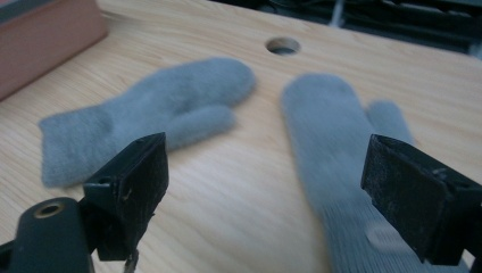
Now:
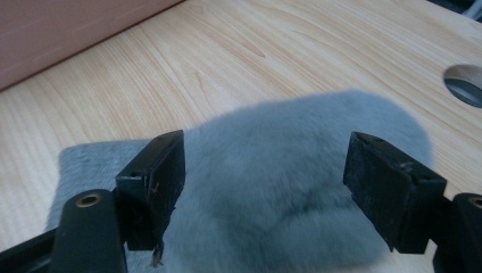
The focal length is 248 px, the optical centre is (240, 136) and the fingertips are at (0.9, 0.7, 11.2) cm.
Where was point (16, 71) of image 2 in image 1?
out of view
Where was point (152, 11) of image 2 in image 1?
[79, 49]
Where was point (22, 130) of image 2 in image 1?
out of view
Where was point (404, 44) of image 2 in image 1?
[243, 34]
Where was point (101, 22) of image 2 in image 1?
[42, 59]
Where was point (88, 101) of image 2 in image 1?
[45, 107]
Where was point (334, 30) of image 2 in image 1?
[203, 36]
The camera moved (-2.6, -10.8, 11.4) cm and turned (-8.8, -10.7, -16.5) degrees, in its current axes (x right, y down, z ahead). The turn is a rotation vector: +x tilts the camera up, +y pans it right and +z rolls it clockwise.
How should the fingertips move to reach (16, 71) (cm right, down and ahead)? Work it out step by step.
Same point in image 1: out of view, so can't triangulate
Depth by eye ~ 20.3 cm
Right of the camera ~ -18.5 cm
Down from the camera ~ -5.4 cm
Offset = (right, down, depth) - fingertips = (-18.5, -5.4, 20.3) - (0.9, 0.7, 11.2) = (-19.4, -6.1, 9.1) cm
Is that point where the fingertips would close? no
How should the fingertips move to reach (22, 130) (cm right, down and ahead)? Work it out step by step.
Same point in image 1: out of view, so can't triangulate
Depth by eye ~ 18.6 cm
Right of the camera ~ -16.6 cm
Down from the camera ~ -0.5 cm
Offset = (right, down, depth) - fingertips = (-16.6, -0.5, 18.6) - (0.9, 0.7, 11.2) = (-17.5, -1.2, 7.4) cm
Is that point where the fingertips would close? no
